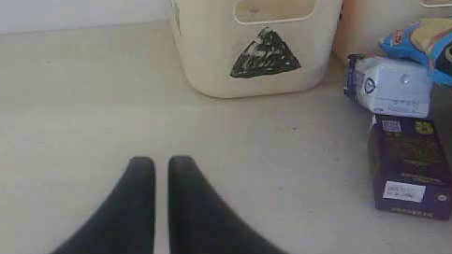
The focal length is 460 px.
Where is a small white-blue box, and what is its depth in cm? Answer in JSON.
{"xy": [389, 85], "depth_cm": 38.0}
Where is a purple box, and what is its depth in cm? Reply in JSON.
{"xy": [411, 164], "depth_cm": 34.4}
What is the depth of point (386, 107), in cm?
38.4
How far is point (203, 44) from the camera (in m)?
0.457
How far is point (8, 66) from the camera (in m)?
0.582
